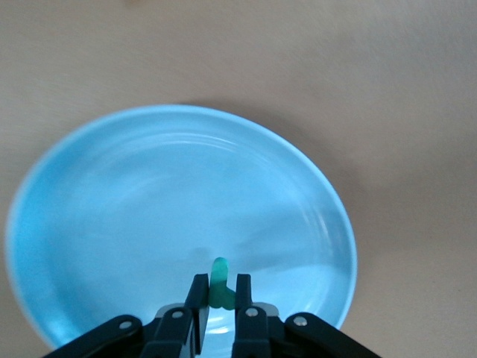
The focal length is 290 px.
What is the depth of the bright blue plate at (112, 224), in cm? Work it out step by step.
Actual size ≈ 18.2 cm
Opposite edges: (6, 234), (344, 210)
Size in the image = √((344 − 6)² + (234 − 210)²) = 339 px
Depth = focal length × actual size / size in the image = 290 × 18.2 / 339 = 15.6 cm
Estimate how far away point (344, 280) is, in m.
0.171
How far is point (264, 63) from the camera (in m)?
0.151
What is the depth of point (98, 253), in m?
0.177
